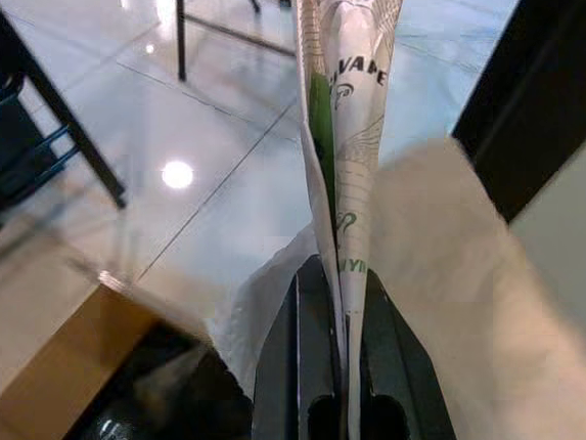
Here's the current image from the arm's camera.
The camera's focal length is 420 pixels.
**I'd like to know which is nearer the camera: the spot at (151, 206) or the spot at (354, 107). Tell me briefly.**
Going with the spot at (354, 107).

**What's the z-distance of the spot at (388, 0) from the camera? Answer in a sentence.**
The spot at (388, 0) sits about 4.0 inches away.

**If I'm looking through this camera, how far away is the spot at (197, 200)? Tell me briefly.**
Around 37.0 inches.

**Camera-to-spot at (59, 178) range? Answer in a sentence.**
That's 37.3 inches.

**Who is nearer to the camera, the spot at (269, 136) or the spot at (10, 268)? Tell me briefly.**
The spot at (10, 268).

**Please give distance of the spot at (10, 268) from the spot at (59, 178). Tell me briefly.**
Around 8.8 inches.

